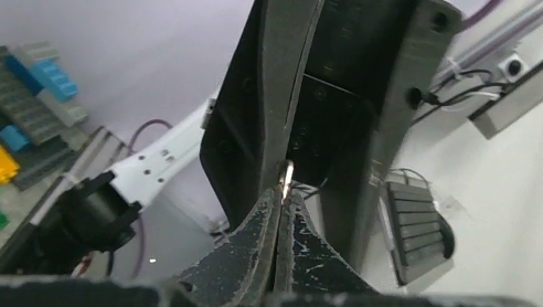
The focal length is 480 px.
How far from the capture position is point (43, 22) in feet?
2.545

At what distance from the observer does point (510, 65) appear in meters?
0.731

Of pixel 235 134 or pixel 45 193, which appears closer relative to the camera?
pixel 235 134

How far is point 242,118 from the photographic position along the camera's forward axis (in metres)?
0.190

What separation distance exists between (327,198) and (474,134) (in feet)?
2.974

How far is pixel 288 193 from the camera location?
14.1 centimetres

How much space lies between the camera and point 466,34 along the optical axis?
795 millimetres

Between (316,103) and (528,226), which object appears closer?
(316,103)

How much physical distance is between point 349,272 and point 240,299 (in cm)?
2.4

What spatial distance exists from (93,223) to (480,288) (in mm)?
1092

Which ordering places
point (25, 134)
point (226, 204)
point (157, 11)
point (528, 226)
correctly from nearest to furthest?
point (226, 204) < point (25, 134) < point (157, 11) < point (528, 226)

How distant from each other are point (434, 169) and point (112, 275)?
0.708 m

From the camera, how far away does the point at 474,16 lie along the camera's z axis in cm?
74.7

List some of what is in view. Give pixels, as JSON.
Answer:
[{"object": "thin metal keyring", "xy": [288, 175]}]

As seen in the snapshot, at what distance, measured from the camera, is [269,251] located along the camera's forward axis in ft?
0.317

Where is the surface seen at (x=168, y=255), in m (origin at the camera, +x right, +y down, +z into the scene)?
(-0.170, 0.170, 0.810)

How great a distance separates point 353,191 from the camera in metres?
0.175

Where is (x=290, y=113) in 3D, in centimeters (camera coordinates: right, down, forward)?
(0.7, -1.4, 16.7)
